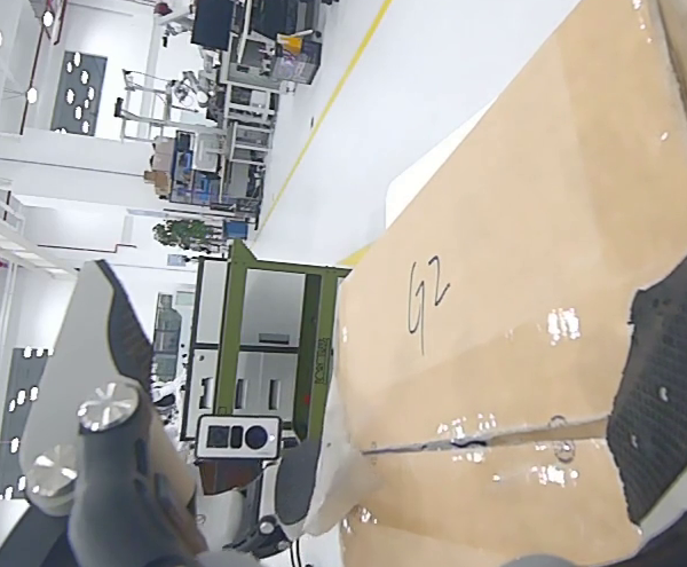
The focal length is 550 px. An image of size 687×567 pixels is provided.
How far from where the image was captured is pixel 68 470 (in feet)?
0.278

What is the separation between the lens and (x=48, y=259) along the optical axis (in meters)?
6.500

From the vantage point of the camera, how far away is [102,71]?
578.4 centimetres

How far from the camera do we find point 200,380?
6.732 ft

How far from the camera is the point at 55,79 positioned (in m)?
5.882

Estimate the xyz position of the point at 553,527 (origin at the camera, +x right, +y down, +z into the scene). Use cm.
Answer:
(6.0, 7.1, 15.6)

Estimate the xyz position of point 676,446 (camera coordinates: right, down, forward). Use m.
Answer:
(0.047, 0.024, 0.074)

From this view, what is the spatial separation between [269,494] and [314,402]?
1.553 metres

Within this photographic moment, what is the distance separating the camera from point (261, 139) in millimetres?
5217

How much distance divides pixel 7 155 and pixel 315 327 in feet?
16.652

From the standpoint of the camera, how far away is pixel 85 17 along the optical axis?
5.754 meters

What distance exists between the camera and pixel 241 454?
1.407 ft

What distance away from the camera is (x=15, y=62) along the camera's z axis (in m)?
5.936

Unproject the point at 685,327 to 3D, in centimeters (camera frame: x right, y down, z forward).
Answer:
(5.1, 0.7, 7.7)
